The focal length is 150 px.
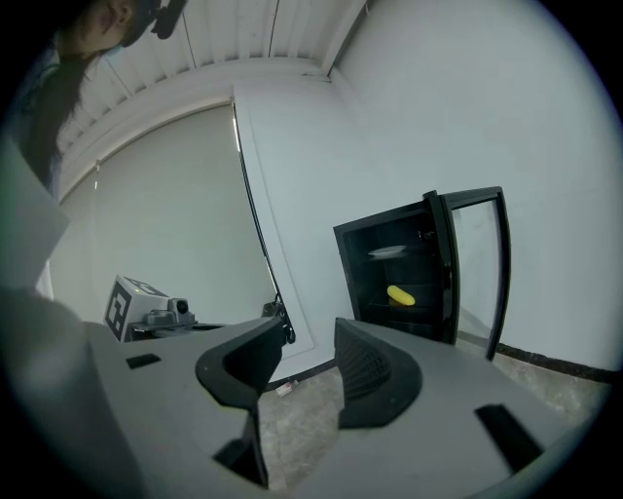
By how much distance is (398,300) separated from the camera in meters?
0.564

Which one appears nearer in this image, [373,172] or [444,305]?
[444,305]

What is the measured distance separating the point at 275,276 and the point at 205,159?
46.60 inches

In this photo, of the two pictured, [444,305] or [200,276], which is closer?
[444,305]

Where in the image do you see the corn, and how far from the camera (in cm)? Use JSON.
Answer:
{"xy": [399, 293], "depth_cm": 57.0}

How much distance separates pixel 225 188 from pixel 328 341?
1470 mm

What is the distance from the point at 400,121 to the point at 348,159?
490mm

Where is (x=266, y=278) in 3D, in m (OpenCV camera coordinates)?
(-0.378, 0.256, 1.158)

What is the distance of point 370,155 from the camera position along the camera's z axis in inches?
42.85

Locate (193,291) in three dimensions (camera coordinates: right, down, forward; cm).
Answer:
(-97.0, 36.6, 97.8)

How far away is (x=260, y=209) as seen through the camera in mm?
905

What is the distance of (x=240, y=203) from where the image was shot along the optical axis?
1.108 m

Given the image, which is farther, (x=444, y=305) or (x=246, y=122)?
(x=246, y=122)

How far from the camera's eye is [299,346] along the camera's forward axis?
95.3cm

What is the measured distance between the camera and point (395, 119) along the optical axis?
0.781 meters

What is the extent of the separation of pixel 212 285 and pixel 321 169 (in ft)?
4.045

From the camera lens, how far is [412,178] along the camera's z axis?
86.0 cm

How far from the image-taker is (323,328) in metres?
0.998
